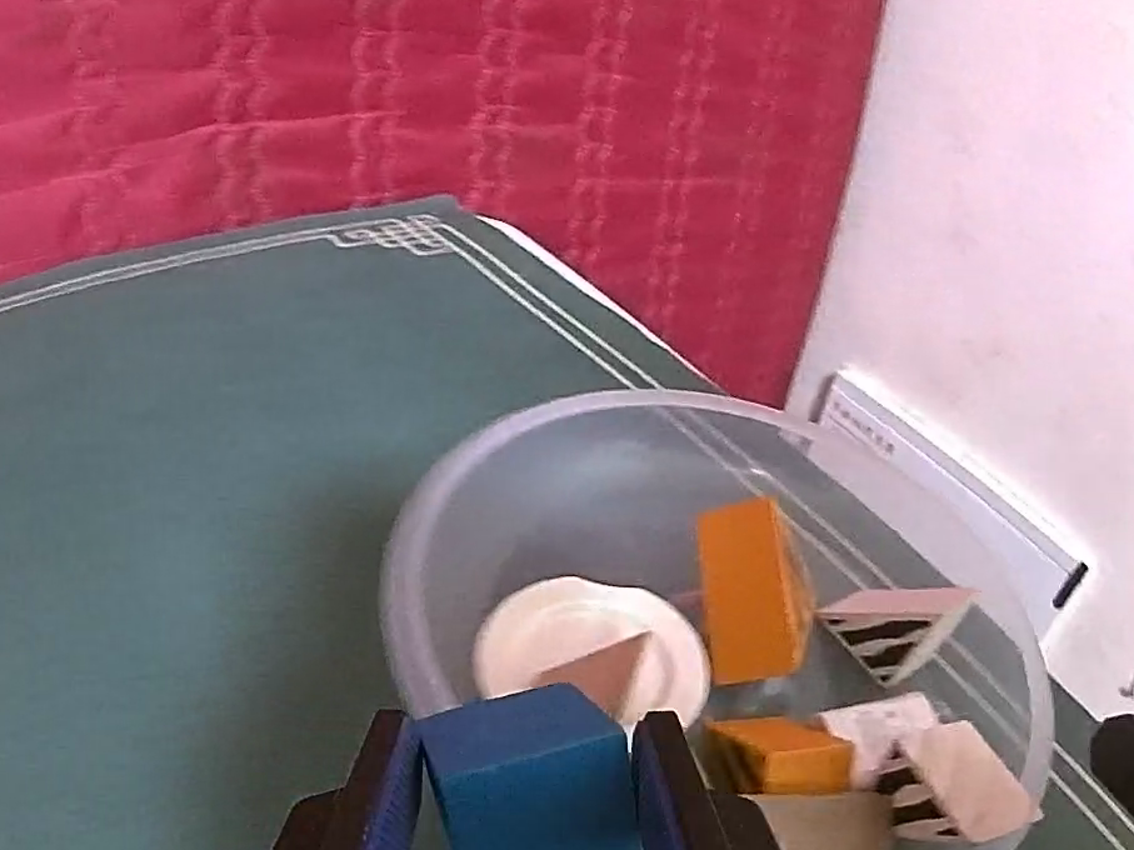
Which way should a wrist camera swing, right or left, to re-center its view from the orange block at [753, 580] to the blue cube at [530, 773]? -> left
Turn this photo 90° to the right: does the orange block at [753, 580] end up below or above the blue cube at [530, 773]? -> below
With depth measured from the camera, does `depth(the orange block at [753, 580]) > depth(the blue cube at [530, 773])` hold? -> yes
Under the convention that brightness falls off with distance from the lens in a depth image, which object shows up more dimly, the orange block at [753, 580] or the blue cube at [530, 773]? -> the orange block
